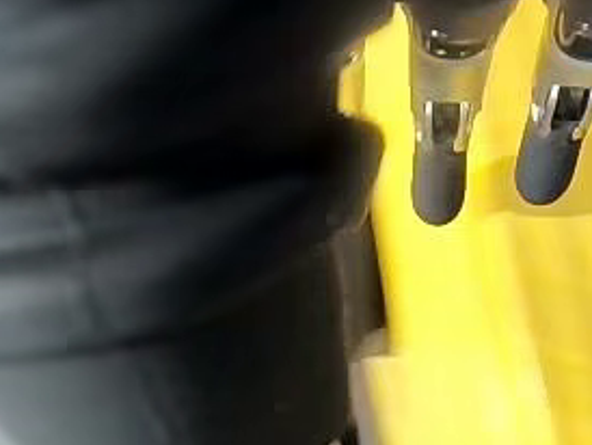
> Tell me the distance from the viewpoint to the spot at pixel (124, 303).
It's 7.1cm away.
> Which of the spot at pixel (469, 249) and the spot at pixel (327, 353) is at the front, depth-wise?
It's the spot at pixel (327, 353).
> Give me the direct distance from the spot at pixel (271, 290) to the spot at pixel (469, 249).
That's roughly 12.4cm.
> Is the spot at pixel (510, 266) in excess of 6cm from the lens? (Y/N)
Y
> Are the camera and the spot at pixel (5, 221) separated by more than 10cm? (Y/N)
N
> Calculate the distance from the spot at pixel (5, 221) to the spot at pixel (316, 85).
The distance is about 3.2cm.
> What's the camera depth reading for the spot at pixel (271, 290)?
Its depth is about 7.5cm.
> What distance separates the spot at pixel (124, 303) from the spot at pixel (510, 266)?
Somewhere around 11.5cm.
